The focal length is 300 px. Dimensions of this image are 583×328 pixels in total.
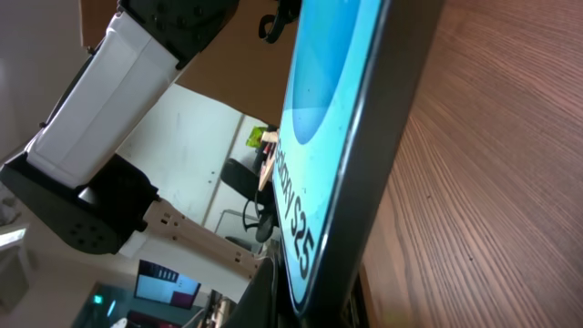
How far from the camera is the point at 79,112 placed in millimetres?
259

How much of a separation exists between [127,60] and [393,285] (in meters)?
0.413

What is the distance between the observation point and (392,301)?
401 mm

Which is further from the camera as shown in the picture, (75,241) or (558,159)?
(75,241)

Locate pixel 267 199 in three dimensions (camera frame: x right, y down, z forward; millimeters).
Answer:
(-202, 341, 2805)

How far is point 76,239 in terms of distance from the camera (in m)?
0.313

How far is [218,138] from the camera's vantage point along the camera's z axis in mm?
3039

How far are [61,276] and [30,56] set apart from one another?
2.277m

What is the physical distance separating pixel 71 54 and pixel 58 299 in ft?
8.487

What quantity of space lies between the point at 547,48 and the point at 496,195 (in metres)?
0.163

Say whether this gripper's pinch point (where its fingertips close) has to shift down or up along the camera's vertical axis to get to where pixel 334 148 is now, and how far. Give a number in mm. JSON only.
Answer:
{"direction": "up", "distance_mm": 37}

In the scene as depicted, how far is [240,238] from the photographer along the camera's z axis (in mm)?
3402

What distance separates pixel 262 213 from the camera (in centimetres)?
286.5

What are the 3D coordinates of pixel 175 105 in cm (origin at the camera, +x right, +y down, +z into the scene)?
(-111.5, -56.9, 290.0)

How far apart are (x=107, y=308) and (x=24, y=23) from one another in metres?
2.902

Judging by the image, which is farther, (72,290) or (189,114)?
(72,290)

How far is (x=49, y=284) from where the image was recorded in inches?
124.03

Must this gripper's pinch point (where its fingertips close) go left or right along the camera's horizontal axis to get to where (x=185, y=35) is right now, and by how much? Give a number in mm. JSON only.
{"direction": "left", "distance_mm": 79}

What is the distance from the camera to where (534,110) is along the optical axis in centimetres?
29.9

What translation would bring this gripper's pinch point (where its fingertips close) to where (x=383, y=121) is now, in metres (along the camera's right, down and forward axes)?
(0.013, -0.040, -0.054)

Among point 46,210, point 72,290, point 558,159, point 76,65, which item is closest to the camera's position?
point 558,159

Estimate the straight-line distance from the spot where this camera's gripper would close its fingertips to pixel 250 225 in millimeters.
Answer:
3215

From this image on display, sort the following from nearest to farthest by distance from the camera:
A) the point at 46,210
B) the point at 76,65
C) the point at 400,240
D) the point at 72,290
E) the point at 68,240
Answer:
the point at 46,210 → the point at 68,240 → the point at 400,240 → the point at 76,65 → the point at 72,290

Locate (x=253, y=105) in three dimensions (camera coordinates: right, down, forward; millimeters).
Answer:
(-95, -157, 804)

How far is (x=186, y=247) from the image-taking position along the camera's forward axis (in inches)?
13.92

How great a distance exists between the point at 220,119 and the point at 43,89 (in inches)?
59.52

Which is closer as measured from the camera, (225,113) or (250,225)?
(225,113)
